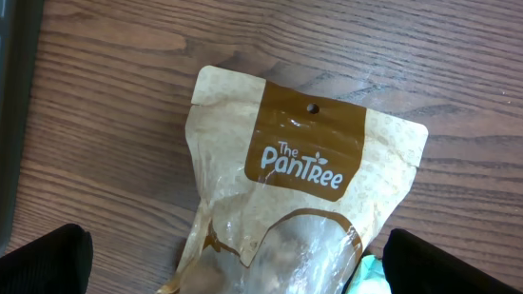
**Question:** If someone viewed this photo upside down, would the pale green wipes packet at pixel 364,289 look lower than the brown PanTree pouch at pixel 305,160 to them?
**Answer:** No

**Question:** Hand placement for shoving the brown PanTree pouch at pixel 305,160 away from the gripper: left or right side of it, from the camera's view?
**Answer:** Left

